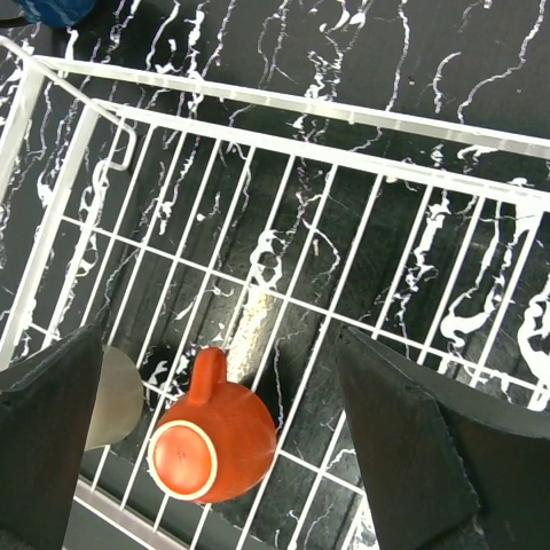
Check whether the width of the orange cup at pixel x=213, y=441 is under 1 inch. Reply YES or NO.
NO
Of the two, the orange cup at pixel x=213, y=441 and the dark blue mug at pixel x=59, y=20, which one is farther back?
dark blue mug
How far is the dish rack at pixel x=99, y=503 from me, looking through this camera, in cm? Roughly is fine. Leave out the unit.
29
